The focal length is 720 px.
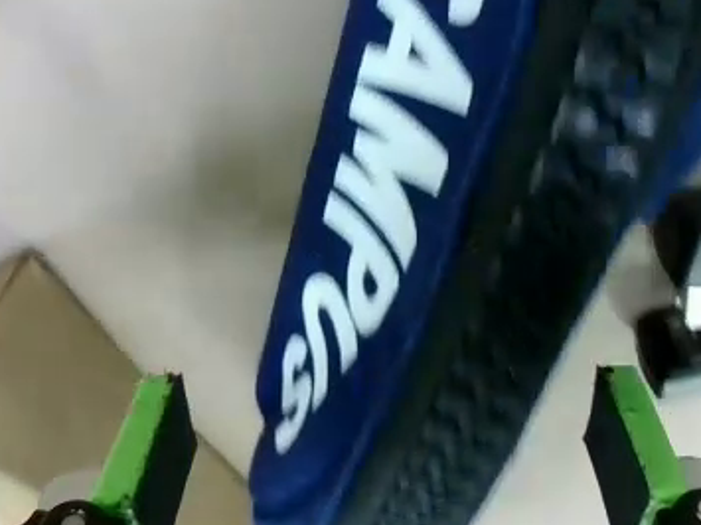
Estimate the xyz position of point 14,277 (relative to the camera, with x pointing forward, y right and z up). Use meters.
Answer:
(0.212, -0.106, -0.006)

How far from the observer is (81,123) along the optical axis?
194mm

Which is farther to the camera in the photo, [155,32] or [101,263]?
[101,263]

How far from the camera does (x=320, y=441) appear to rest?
0.157m

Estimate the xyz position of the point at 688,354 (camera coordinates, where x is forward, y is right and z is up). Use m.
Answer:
(0.198, 0.100, -0.029)

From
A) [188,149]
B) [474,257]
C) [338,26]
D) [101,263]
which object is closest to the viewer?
[474,257]

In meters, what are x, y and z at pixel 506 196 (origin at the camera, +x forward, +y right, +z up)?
(0.104, 0.023, 0.010)

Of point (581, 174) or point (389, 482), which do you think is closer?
point (581, 174)

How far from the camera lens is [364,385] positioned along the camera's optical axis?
5.57 inches

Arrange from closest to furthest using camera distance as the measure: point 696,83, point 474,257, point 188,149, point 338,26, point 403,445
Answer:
point 696,83, point 474,257, point 403,445, point 338,26, point 188,149

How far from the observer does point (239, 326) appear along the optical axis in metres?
0.234

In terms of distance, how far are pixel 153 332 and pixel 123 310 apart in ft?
0.041

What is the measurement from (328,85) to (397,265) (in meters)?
0.061

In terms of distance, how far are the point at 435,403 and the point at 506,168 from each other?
0.157 ft

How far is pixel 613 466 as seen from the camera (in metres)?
0.126

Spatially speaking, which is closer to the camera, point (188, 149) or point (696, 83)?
point (696, 83)

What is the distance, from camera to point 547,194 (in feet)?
0.334

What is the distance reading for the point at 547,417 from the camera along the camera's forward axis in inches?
9.87

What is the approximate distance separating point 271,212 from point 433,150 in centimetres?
9.7

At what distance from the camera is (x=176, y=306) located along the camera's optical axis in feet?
0.757

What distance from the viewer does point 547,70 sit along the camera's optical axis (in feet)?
0.306

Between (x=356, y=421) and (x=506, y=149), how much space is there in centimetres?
6.8
